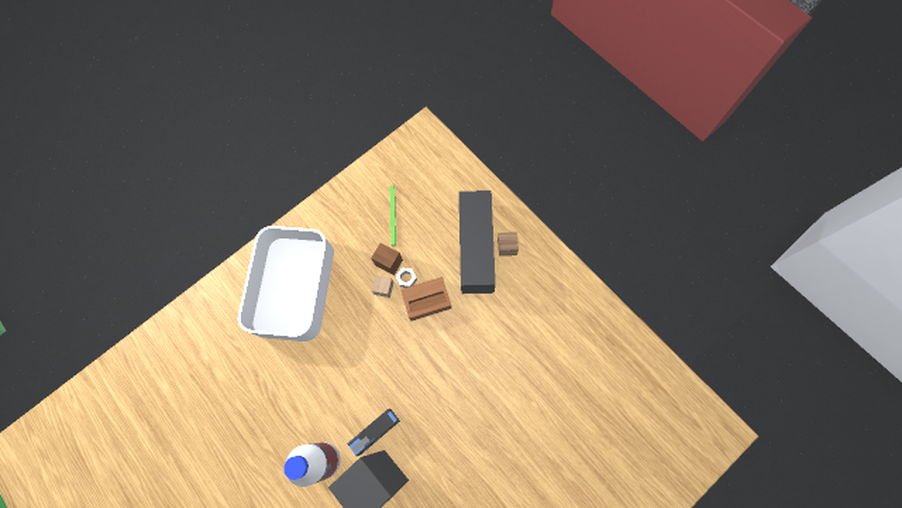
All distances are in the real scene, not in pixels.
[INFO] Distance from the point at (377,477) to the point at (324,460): 13.6 cm
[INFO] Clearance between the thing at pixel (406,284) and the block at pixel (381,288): 0.8 cm
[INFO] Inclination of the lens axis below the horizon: 72°
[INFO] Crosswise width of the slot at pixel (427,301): 2.0 cm
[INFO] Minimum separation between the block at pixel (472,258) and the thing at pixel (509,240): 1.1 cm
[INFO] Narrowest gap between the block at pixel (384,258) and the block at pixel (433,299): 3.6 cm
